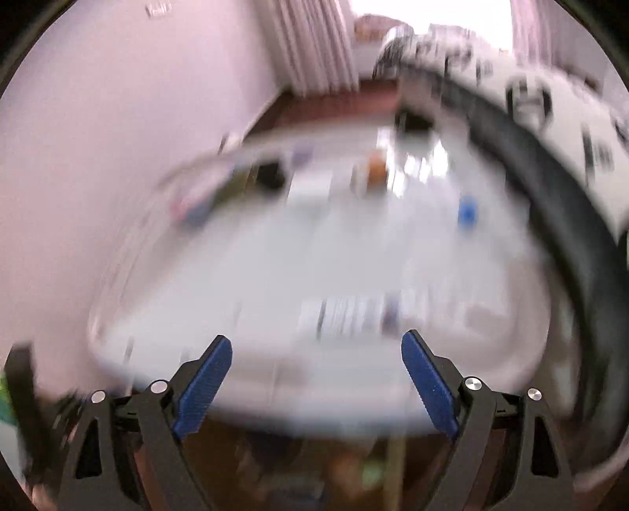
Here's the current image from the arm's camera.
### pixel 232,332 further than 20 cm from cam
Yep

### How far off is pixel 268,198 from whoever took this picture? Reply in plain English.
The estimated depth of pixel 268,198 from the camera is 34.2 cm.

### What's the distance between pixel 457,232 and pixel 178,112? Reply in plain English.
Straight-line distance, pixel 457,232 to pixel 178,112: 103.0 cm.

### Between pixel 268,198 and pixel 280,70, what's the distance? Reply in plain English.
The segment joining pixel 268,198 and pixel 280,70 has a length of 207.2 cm.

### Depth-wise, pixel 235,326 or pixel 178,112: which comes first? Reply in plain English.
Measured from the camera, the closer of pixel 235,326 and pixel 178,112 is pixel 235,326.

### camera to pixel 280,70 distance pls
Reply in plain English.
The z-distance from the camera to pixel 280,70 is 154.6 cm.

